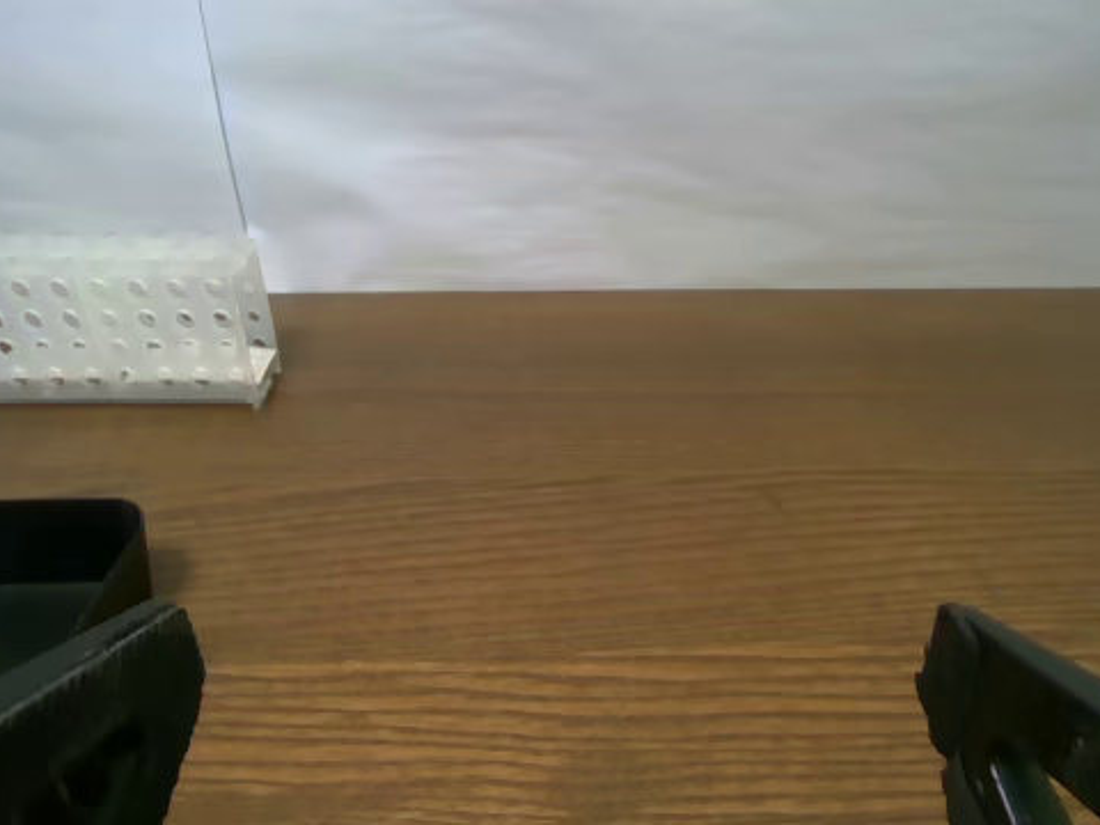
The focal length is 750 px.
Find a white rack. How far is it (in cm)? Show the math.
Location: (120, 317)
Edges: (98, 238), (100, 401)
Span in the image = sqrt((100 - 98)**2 + (401 - 238)**2) = 163 px
Actual span ~ 9.6 cm
Distance = focal length * actual span / span in the image = 750 * 9.6 / 163 = 44.2 cm
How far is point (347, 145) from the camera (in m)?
0.559
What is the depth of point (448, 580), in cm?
34.5
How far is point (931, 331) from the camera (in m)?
0.581
